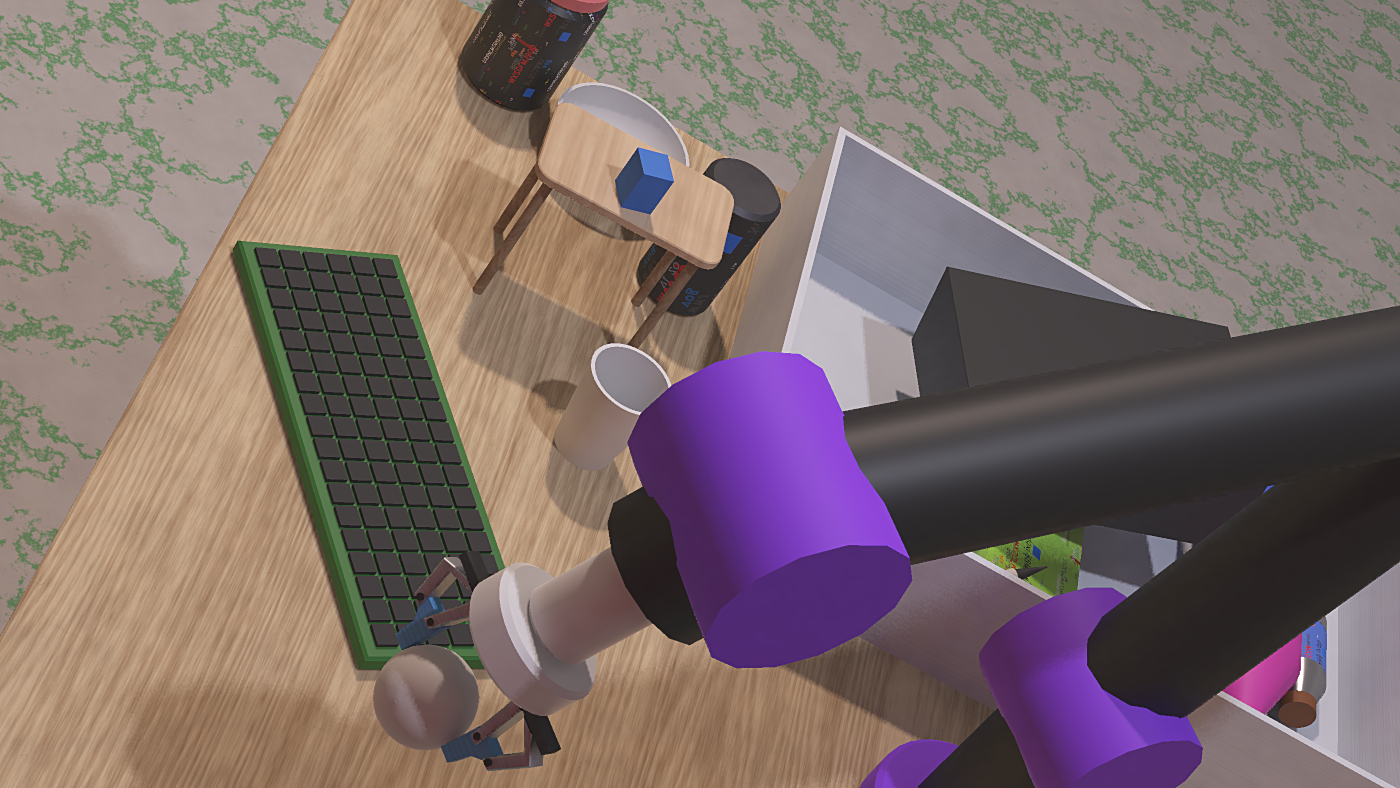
Looking at this photo, what's the depth of the keyboard at pixel [368, 436]? Answer in a sentence.
I'd estimate 184 cm.
Give me the depth of the ball at pixel [426, 697]. Tell me briefly.
About 141 cm from the camera.
Is point [1118, 589] nearer to the point the photo was taken from than point [26, 612]? Yes or no?
no
Range to point [637, 107]? Tell me briefly.
Maybe 221 cm.
Say the depth of the block at pixel [644, 180]. Tell me briefly.
Around 193 cm.
How much distance separates the camera from the cup at pixel [608, 405]? Answer in a sentence.
I'd say 190 cm.
